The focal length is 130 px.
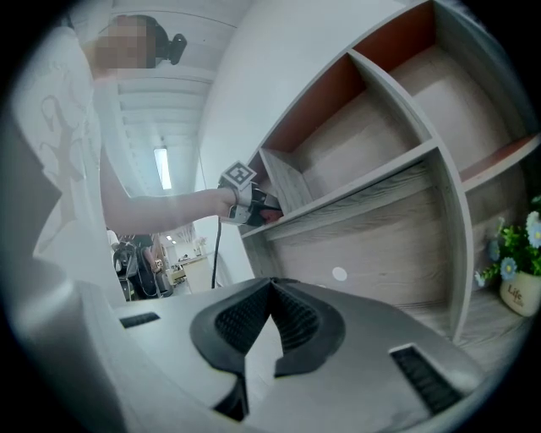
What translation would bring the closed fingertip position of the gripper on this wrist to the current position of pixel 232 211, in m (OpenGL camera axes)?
(-0.086, 0.059, -0.196)

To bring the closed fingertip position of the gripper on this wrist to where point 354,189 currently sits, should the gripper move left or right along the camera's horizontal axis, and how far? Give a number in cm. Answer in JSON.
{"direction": "right", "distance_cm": 15.2}

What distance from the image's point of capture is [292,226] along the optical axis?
0.479 metres

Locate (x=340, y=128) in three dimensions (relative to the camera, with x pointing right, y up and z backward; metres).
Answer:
(0.184, 0.228, -0.280)

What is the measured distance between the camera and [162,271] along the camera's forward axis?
2.987 meters

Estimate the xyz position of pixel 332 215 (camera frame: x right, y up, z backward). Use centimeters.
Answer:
(17.7, -0.3, -34.8)

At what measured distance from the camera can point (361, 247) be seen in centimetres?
30.3

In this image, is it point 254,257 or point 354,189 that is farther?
point 254,257

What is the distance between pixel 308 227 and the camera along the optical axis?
0.422m

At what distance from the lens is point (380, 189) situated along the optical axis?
235 mm

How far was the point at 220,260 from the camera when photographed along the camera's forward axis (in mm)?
1632

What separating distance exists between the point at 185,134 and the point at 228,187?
7.449 ft

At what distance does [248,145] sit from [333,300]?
2.406 ft

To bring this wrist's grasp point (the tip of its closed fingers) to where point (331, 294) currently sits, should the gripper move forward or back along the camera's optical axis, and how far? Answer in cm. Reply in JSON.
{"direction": "back", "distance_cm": 3.3}

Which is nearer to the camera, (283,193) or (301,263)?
(283,193)

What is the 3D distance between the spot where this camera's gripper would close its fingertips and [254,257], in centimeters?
49.4

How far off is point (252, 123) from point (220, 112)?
62.5 centimetres

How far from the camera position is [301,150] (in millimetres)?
393

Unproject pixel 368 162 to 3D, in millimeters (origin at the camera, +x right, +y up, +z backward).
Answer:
(231, 123, -251)

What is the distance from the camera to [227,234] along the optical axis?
113.9 centimetres

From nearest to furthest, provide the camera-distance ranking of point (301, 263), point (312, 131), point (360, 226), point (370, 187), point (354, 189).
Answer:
point (354, 189) → point (370, 187) → point (360, 226) → point (312, 131) → point (301, 263)

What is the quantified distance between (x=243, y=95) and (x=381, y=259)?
0.993 meters

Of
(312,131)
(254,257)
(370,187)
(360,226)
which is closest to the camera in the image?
(370,187)

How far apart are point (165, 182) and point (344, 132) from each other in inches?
119.94

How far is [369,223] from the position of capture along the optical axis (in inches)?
10.91

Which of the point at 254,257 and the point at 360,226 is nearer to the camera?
the point at 360,226

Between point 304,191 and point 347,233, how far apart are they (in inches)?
7.15
